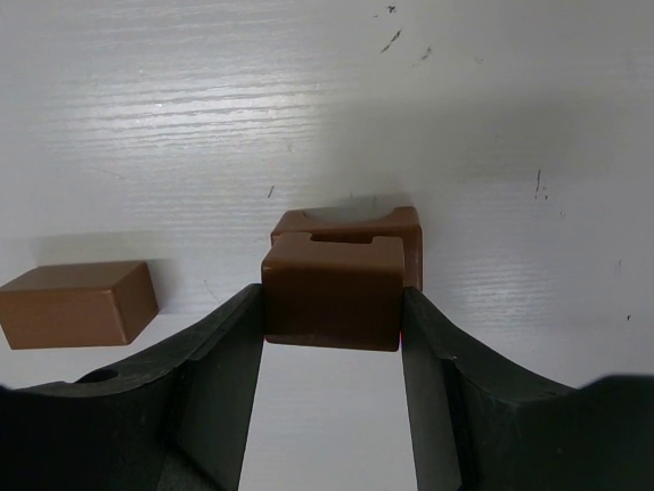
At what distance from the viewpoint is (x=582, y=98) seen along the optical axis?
17.2 centimetres

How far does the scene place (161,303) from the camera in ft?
0.748

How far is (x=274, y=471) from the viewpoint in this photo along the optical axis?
0.854ft

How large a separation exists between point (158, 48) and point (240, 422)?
5.94 inches

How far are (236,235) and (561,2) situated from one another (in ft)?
0.537

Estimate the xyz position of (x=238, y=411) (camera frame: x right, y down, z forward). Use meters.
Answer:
(-0.022, 0.041, 0.113)

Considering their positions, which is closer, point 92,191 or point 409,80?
point 409,80

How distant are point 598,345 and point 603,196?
0.075 meters

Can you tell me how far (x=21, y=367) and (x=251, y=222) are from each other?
0.527ft

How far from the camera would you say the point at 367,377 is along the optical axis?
230 mm

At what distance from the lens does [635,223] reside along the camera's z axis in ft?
0.613

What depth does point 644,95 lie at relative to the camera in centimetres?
16.8

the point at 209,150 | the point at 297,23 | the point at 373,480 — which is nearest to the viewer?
the point at 297,23

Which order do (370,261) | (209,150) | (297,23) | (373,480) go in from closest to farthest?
1. (370,261)
2. (297,23)
3. (209,150)
4. (373,480)

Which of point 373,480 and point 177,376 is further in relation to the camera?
point 373,480

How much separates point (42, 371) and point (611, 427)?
0.945 feet

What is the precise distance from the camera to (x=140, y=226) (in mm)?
214

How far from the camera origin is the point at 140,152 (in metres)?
0.201

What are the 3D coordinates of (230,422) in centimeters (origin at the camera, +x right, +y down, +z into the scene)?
(-2.2, 4.1, 10.5)

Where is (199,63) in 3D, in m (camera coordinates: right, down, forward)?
(-0.052, -0.075, 0.184)

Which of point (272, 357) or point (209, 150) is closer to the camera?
point (209, 150)

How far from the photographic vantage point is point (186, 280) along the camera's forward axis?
0.728ft

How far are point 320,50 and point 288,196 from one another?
0.205 feet
